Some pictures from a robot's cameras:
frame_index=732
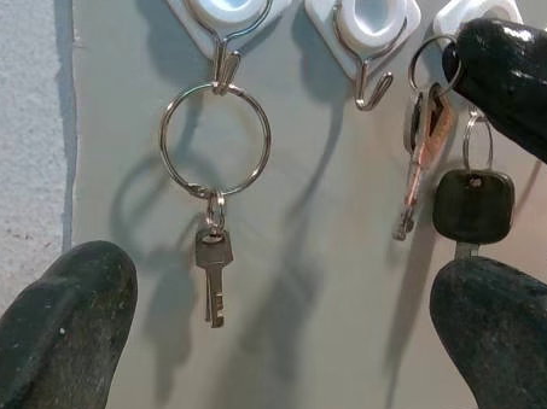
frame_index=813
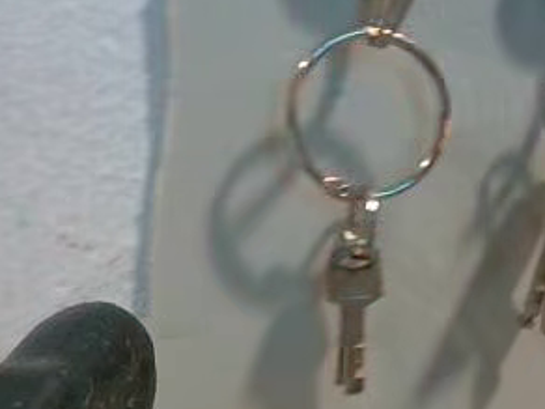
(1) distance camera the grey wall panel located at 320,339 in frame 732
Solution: 224mm.
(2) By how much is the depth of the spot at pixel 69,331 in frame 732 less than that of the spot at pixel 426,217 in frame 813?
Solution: 139mm.
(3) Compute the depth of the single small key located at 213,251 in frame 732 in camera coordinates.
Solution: 184mm.
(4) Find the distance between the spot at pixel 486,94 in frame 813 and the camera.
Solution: 202mm.
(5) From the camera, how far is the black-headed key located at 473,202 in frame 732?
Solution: 218mm.
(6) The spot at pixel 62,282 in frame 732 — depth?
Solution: 74mm.
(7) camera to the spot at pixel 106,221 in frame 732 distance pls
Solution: 178mm.
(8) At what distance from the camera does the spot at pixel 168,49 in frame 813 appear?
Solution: 185mm.
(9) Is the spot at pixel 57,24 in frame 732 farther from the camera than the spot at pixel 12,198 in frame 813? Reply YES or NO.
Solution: NO.
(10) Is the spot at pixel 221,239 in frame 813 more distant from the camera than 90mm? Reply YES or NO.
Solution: YES.
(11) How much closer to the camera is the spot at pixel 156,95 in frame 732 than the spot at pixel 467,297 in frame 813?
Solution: 36mm.
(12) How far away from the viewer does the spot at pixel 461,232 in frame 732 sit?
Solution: 220mm.
